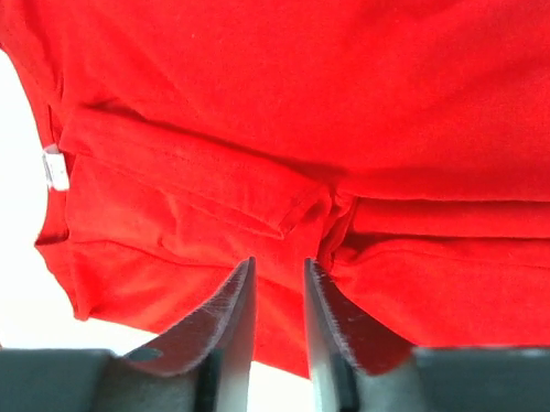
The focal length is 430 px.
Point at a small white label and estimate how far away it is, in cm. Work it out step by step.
Position in the image: (55, 163)
Endpoints: (52, 145), (60, 191)
Size in pixels = sqrt((60 - 52)^2 + (191 - 145)^2) = 47 px
True size ≈ 3.1 cm
Distance = focal length * true size / size in pixels = 430 * 3.1 / 47 = 28.4 cm
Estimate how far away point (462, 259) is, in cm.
18.1
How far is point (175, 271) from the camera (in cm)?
26.6
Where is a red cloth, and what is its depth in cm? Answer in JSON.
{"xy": [412, 117], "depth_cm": 17.3}
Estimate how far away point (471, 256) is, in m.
0.179
